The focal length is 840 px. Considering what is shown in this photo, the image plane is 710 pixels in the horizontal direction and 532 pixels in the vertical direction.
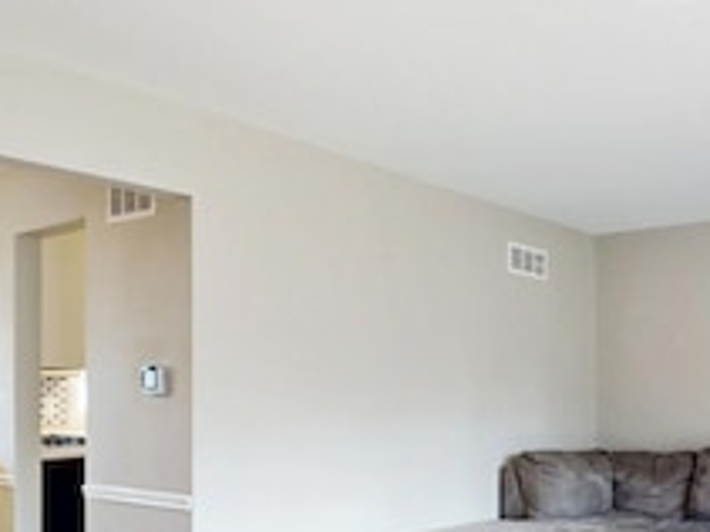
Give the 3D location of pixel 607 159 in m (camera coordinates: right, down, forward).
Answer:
(1.35, -0.58, 4.43)

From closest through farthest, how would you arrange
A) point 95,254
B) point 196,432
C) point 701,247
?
1. point 196,432
2. point 95,254
3. point 701,247

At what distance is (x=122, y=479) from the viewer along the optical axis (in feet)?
14.8

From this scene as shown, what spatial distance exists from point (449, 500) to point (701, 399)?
6.53 ft

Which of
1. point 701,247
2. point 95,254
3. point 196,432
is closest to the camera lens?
point 196,432

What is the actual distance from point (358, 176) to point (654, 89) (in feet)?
6.32

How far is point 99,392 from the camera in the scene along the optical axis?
4.74 meters

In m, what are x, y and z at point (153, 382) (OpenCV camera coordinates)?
(-0.86, 0.57, 4.31)

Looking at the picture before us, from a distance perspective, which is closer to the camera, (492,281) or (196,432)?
(196,432)

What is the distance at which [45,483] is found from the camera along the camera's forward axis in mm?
5513

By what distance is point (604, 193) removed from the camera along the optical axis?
5151 millimetres

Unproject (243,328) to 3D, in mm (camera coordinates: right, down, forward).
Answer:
(-465, 319, 4338)

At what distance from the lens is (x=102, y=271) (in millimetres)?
4804

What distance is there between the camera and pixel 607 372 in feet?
20.5

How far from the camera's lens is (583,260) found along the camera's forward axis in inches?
250

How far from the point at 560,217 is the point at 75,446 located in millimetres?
3512

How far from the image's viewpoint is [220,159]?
4.33m

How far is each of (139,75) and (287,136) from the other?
33.1 inches

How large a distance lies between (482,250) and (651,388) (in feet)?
5.59

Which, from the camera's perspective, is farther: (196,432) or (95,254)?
(95,254)

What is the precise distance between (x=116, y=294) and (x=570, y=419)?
3159 mm

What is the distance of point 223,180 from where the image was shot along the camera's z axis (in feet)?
14.2
